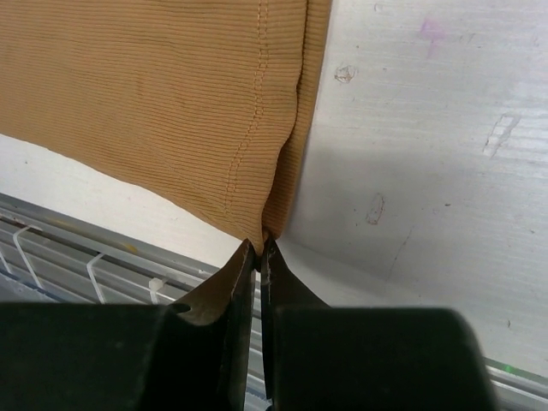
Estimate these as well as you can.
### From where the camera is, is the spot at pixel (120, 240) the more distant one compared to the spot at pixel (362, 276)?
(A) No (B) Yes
(B) Yes

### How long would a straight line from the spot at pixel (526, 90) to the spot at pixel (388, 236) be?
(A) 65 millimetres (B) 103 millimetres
(A) 65 millimetres

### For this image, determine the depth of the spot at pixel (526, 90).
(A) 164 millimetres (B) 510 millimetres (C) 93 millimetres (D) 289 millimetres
(C) 93 millimetres

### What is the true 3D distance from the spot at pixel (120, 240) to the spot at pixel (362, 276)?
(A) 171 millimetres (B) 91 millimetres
(A) 171 millimetres

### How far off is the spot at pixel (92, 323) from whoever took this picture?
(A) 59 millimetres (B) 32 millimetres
(B) 32 millimetres

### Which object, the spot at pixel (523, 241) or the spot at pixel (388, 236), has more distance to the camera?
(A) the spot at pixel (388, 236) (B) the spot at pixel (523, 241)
(A) the spot at pixel (388, 236)

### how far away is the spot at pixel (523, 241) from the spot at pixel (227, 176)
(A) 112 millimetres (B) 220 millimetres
(A) 112 millimetres

